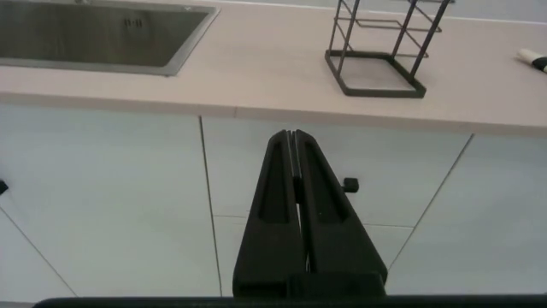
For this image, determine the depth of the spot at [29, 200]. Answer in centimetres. Maybe 41.4 cm.
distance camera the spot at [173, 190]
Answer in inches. Somewhere near 15.9 in.
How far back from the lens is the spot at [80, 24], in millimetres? Depth: 645 mm.
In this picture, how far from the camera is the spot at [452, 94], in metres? Depth: 0.390 m.
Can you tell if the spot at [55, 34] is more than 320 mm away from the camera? Yes
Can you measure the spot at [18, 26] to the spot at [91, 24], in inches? Around 6.8 in, point to point.
